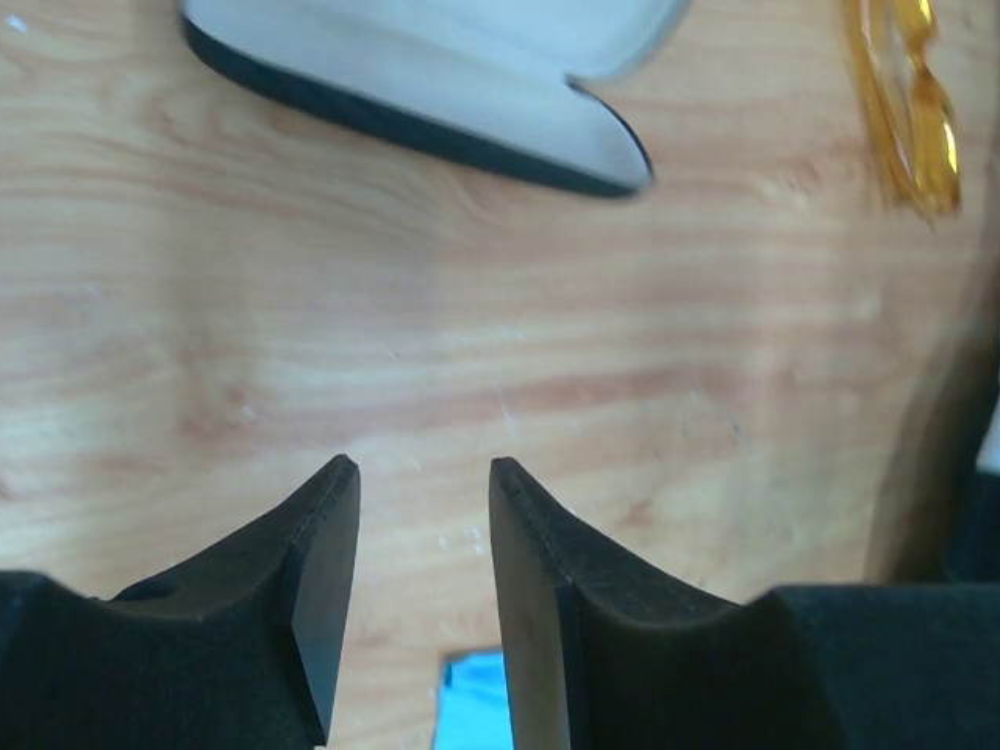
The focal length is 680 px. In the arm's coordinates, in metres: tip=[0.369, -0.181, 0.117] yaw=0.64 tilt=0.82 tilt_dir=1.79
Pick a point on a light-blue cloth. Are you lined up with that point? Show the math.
Light-blue cloth: at (471, 707)
Where the gripper would land if lowered vertically: (307, 393)
Error right in the picture ≈ 0.074 m
Error up in the picture ≈ -0.146 m
Picture right, in the arm's axes = (cos(yaw), sin(yaw)) = (cos(0.64), sin(0.64)) = (0.802, 0.597)
Picture up, in the arm's axes = (-sin(yaw), cos(yaw)) = (-0.597, 0.802)
Move = error right × picture right + error up × picture up = 0.074 × (0.802, 0.597) + (-0.146) × (-0.597, 0.802) = (0.147, -0.073) m
New position = tip + move = (0.369, -0.181) + (0.147, -0.073) = (0.516, -0.254) m
Length of the move = √(0.147² + (-0.073)²) = 0.164 m
Lined up (within 0.02 m)? 0.164 ≥ 0.02, so no
